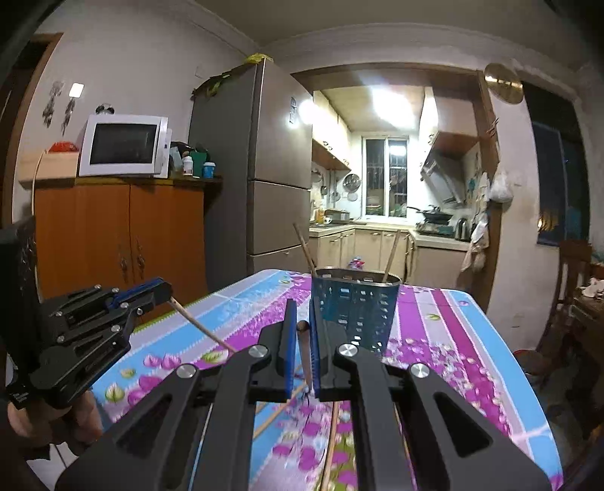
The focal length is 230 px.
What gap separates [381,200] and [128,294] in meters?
3.76

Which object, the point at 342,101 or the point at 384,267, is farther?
the point at 384,267

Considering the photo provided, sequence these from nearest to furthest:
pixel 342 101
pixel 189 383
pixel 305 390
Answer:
pixel 189 383, pixel 305 390, pixel 342 101

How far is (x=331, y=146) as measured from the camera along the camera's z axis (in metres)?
2.50

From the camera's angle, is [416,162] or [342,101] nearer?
[342,101]

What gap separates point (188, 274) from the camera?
3.275 ft

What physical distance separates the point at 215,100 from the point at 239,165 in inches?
20.45

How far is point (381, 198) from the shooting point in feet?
11.56

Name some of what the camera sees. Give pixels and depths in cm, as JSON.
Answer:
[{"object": "holder", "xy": [356, 309], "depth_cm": 35.2}, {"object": "tablecloth", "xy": [453, 340], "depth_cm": 38.3}]

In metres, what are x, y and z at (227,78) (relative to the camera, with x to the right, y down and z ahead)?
(-0.441, -0.996, 1.023)

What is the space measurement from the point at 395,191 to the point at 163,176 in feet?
11.10

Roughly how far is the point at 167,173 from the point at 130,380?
888 millimetres

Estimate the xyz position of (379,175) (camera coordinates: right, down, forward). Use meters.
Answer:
(1.229, -1.202, 3.464)

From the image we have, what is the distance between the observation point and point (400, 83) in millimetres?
1368

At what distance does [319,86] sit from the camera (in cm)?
161.5

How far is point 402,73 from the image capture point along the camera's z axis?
1228 millimetres

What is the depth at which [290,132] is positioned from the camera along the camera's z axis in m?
1.18

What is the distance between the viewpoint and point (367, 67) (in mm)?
1258
